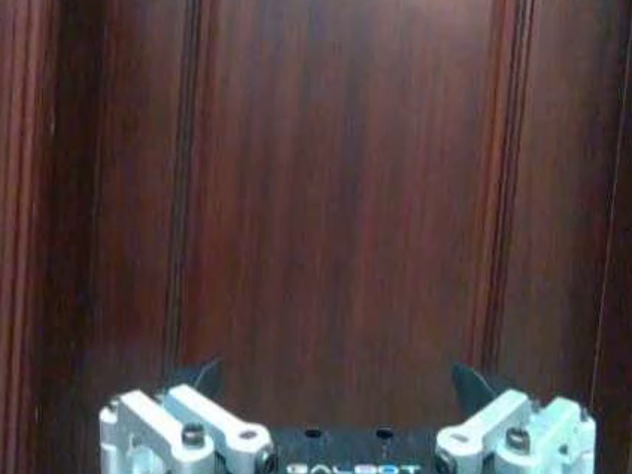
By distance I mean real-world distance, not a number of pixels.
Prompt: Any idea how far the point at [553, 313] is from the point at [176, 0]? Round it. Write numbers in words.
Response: Fifty-six centimetres.

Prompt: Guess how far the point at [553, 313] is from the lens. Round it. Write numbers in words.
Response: Sixty centimetres.

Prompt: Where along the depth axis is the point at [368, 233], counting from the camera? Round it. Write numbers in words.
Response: Sixty-two centimetres.

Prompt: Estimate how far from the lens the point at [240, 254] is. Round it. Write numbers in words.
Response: Sixty-four centimetres.

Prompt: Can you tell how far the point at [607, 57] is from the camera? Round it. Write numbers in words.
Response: Fifty-seven centimetres.

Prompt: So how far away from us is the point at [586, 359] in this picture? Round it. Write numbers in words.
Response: Fifty-nine centimetres.

